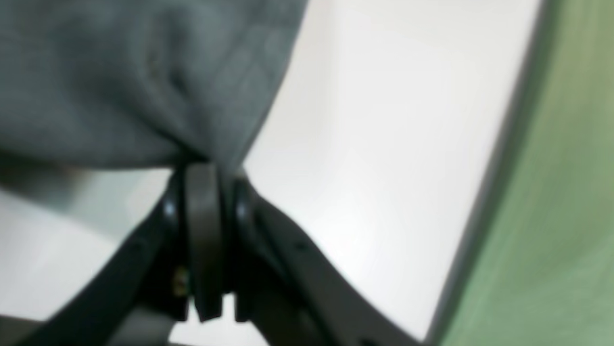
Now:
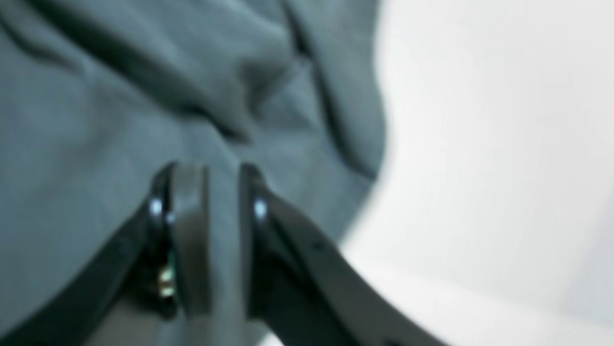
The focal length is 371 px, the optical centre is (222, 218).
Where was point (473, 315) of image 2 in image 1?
out of view
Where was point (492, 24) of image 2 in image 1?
out of view
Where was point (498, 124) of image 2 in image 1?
out of view
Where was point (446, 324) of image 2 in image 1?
out of view
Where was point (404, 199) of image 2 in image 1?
out of view
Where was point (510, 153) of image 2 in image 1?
out of view
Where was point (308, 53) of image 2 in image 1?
out of view
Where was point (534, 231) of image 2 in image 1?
out of view
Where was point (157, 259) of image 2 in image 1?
on the gripper
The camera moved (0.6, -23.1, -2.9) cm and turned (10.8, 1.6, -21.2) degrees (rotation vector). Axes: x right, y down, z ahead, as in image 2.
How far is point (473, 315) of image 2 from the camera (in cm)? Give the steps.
In image 1: out of view, so can't triangulate
Estimated depth ≈ 23.0 cm
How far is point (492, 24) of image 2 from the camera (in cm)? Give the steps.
In image 1: out of view, so can't triangulate
Estimated depth ≈ 22.1 cm
